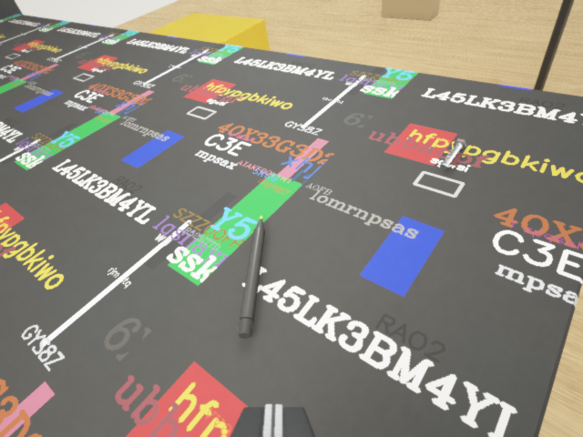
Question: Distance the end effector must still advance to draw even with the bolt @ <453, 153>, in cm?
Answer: 18.7 cm.

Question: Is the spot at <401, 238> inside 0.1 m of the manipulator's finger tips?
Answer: No.

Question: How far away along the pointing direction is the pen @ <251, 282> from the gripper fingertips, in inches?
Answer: 4.9 in.

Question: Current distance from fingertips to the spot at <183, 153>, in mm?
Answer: 314 mm.

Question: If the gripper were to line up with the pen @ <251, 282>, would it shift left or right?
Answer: Left.

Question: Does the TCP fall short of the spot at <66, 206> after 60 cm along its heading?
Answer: No.

